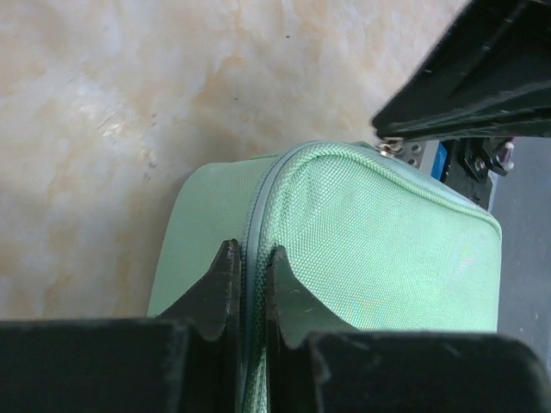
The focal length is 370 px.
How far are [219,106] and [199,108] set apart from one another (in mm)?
16

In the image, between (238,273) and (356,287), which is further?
(356,287)

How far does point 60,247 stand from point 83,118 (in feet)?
0.21

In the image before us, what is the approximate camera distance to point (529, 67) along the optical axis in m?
0.17

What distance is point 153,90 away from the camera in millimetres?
205

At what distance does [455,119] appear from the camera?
0.589 ft

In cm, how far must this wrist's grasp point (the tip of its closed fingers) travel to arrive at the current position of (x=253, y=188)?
2.8

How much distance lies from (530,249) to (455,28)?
0.57 metres

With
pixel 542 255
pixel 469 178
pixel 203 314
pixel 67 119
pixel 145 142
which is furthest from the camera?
pixel 542 255

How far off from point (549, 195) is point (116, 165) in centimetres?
78.1

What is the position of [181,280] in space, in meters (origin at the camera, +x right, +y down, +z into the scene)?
(-0.045, 0.036, 0.176)

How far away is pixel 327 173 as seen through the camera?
158 mm

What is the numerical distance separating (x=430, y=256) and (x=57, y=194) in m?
0.19

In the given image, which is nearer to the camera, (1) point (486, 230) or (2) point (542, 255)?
(1) point (486, 230)

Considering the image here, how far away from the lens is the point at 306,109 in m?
0.29

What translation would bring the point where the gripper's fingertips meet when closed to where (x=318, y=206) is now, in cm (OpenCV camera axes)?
(2.6, -1.9, 0.7)

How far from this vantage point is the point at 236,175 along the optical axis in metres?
0.17

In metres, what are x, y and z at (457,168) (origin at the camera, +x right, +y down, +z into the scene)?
(0.217, -0.046, 0.457)

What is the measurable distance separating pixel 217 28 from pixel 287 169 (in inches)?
5.47

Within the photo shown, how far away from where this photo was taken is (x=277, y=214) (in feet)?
0.46

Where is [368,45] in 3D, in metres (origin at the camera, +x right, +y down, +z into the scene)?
(0.084, -0.147, 0.344)

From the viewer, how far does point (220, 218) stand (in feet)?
0.55

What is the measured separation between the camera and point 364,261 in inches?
6.77

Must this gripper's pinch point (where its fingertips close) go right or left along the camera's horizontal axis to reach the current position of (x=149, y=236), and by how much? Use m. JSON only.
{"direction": "left", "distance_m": 0.061}

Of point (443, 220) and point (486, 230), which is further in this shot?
point (486, 230)

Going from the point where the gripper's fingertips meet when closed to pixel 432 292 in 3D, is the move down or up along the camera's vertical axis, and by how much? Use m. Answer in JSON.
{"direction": "down", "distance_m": 0.027}

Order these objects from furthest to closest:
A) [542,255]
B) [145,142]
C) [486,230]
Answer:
[542,255], [486,230], [145,142]
